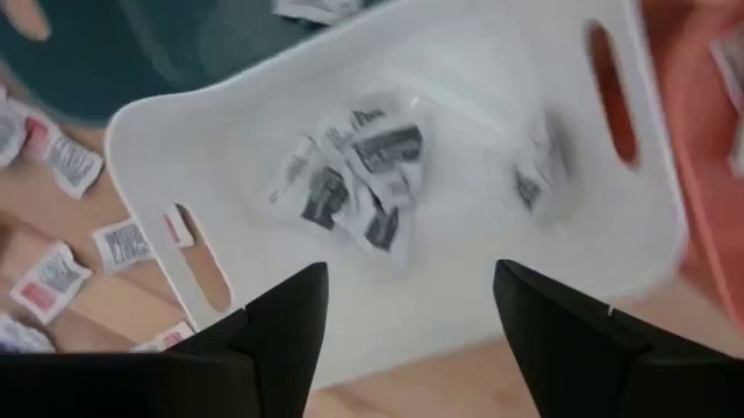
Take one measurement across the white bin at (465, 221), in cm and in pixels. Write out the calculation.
Physical span: about 20.4 cm
Edge pixels: (156, 254), (657, 106)
Span in the image = sqrt((657 - 156)^2 + (254 - 106)^2) = 522 px
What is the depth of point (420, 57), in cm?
20.0
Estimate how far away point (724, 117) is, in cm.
19.1
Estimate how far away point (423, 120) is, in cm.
20.7
